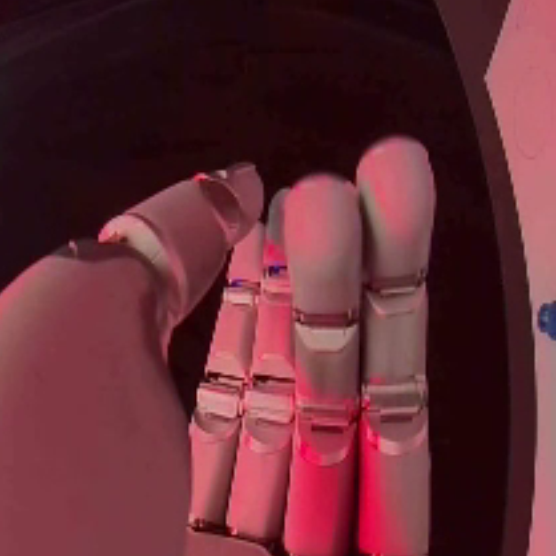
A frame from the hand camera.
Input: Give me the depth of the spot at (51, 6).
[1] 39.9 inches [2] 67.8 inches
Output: [1] 39.9 inches
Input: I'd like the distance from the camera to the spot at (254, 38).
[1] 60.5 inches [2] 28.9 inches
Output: [2] 28.9 inches
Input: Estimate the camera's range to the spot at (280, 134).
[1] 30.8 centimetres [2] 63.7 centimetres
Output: [2] 63.7 centimetres
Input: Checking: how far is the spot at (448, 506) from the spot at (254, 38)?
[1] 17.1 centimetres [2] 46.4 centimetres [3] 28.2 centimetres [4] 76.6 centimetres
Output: [4] 76.6 centimetres
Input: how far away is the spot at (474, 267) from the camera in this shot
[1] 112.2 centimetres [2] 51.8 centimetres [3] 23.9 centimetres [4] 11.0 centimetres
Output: [2] 51.8 centimetres
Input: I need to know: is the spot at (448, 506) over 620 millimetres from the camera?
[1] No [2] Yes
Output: [1] No
